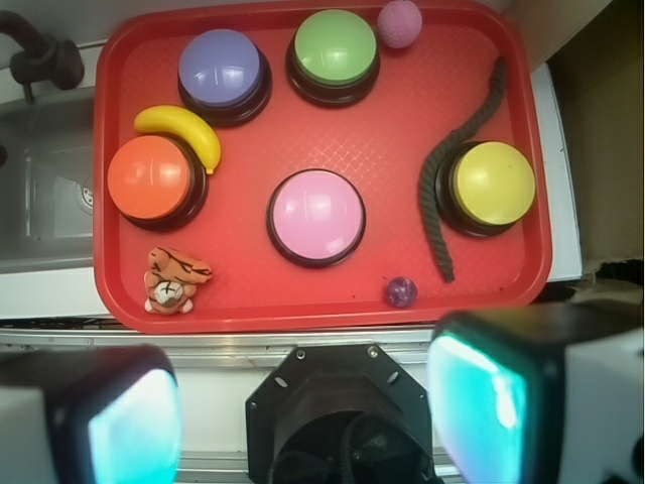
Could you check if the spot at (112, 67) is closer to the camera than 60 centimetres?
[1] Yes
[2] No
1
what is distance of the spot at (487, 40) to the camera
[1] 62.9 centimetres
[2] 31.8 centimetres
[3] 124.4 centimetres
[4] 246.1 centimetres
2
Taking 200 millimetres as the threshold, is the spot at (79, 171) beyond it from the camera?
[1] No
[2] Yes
2
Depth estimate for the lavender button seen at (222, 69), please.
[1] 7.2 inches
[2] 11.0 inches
2
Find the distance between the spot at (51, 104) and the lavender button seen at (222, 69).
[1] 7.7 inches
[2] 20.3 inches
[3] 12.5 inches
1
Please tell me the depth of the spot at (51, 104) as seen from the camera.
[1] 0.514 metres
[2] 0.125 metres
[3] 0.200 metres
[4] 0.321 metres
4
